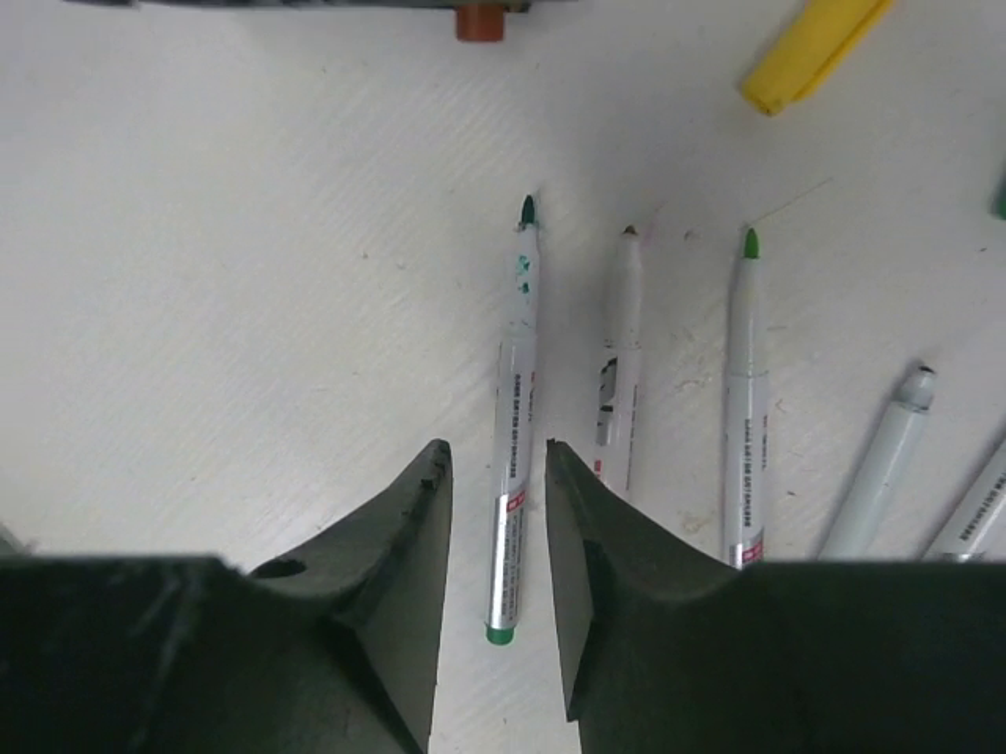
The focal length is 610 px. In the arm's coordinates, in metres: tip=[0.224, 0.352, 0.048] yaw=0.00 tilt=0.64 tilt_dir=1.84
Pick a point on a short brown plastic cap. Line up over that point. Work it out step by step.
Short brown plastic cap: at (480, 22)
Spot straight below the gripper: (521, 415)
Error right in the image ~ -0.005 m
Error up in the image ~ 0.096 m
Image right, in the arm's axes = (cos(yaw), sin(yaw)) = (cos(0.00), sin(0.00)) = (1.000, 0.000)
Image up, in the arm's axes = (-sin(yaw), cos(yaw)) = (0.000, 1.000)
Move = error right * image right + error up * image up = -0.005 * (1.000, 0.000) + 0.096 * (0.000, 1.000) = (-0.005, 0.096) m
New position = tip + move = (0.224, 0.352) + (-0.005, 0.096) = (0.219, 0.448) m
Distance to move = sqrt((-0.005)**2 + 0.096**2) = 0.096 m
Lined up to begin with (within 0.02 m)? 0.096 >= 0.02, so no
